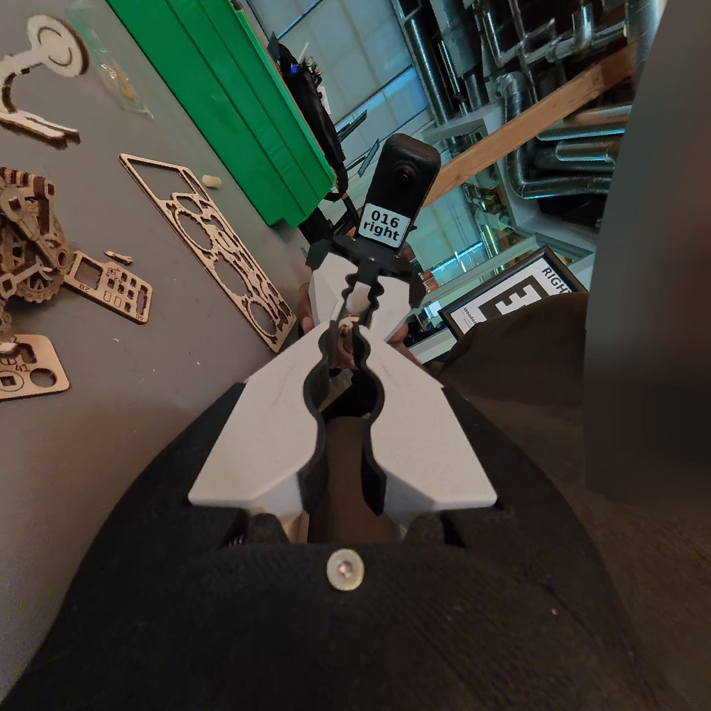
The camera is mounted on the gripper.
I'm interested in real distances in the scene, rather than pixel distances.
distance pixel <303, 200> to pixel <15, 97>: 27.2 cm
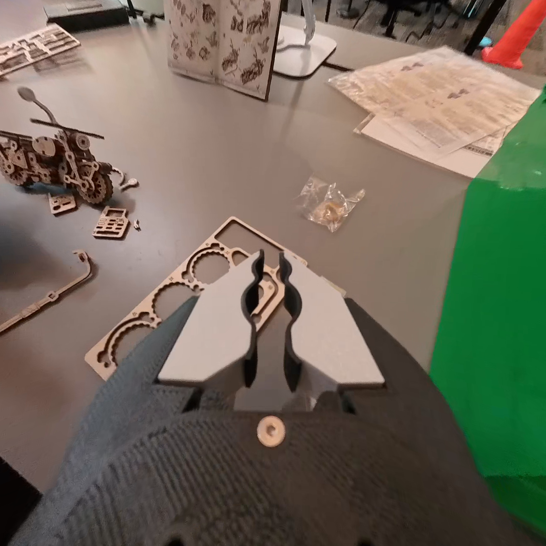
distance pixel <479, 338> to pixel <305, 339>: 12.1 cm
